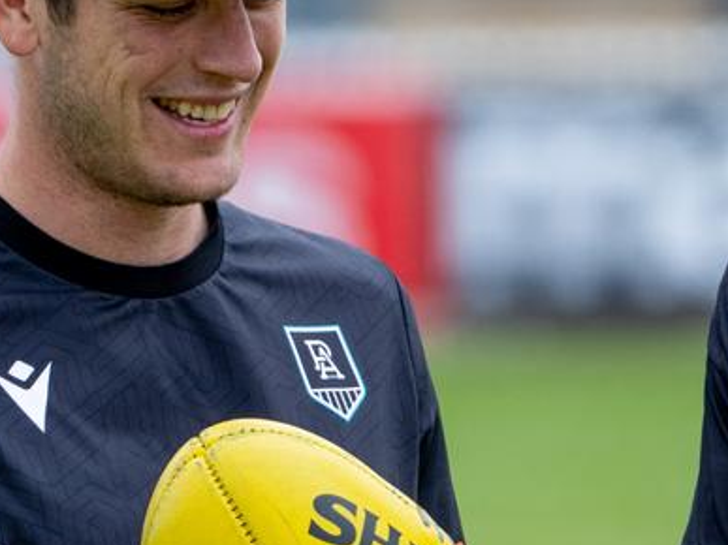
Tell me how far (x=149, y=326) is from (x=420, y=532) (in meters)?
0.80

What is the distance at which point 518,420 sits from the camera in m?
37.9

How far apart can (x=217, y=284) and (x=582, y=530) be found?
844 inches

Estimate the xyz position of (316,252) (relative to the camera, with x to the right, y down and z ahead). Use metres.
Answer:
(-0.06, -0.03, 9.29)

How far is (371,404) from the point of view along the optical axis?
355 inches

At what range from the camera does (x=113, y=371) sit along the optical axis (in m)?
8.63

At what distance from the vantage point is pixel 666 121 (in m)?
46.6

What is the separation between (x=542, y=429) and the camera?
3706 cm

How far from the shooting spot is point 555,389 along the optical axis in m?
41.1

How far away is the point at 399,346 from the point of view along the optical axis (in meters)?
9.28

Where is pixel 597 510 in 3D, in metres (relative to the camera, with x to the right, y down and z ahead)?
(1.03, 1.05, 31.54)

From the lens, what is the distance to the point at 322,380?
8931 mm

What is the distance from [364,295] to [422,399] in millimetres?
164

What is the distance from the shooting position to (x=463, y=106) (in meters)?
46.7

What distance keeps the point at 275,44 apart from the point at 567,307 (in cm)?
3837

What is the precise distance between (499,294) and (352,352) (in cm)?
3811

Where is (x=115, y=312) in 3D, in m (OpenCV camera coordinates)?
(-0.30, 0.05, 8.70)
